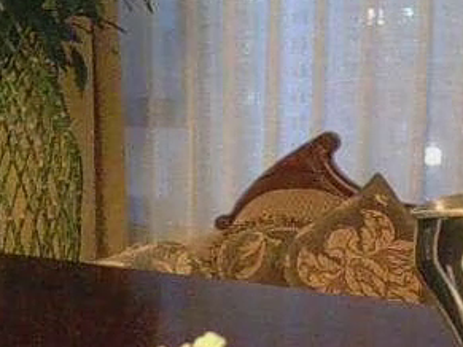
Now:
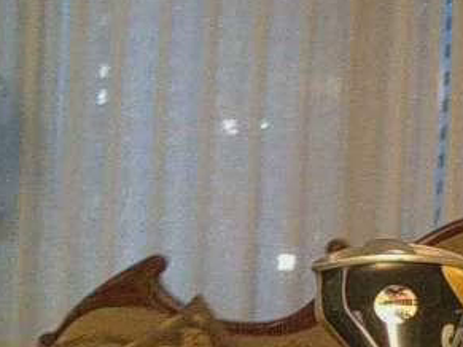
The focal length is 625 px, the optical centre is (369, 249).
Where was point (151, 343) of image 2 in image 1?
[330, 225]
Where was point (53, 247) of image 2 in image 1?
[221, 130]
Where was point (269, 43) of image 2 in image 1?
out of view
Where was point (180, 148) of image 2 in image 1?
[344, 18]
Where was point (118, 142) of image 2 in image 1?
[280, 15]
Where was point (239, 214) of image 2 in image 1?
[408, 89]
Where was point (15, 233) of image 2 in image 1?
[185, 117]
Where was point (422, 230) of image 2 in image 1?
out of view
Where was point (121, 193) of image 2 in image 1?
[285, 71]
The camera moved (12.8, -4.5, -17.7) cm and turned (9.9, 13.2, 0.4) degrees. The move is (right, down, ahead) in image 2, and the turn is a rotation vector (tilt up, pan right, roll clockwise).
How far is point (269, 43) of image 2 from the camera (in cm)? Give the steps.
Same point in image 1: out of view, so can't triangulate
Depth ≈ 249.3 cm
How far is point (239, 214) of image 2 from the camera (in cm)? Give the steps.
Same point in image 1: (408, 89)
Lens distortion: small
Corrected for the turn = (408, 89) rotated by (-9.9, -13.2, -0.4) degrees = (263, 200)
Disparity in x = 263 − 239 = 24 px
Pixels from centre = 263 − 369 = -106 px
Depth = (focal length × move right − pixels from centre × move ahead) ÷ disparity = (625 × 12.8 − (-106) × (-17.7)) ÷ 24 = (8000 − 1876.2) ÷ 24 = 6123.8 ÷ 24 = 255.2 cm
